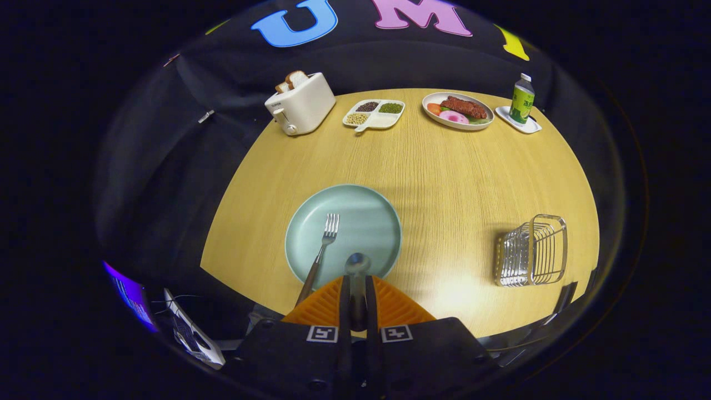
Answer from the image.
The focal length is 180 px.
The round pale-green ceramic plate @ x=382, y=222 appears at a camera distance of 30 cm.
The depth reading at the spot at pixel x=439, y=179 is 31 cm.
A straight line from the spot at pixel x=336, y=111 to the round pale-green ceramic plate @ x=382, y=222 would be 49 cm long.
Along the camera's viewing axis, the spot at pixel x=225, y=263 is 35 cm out.
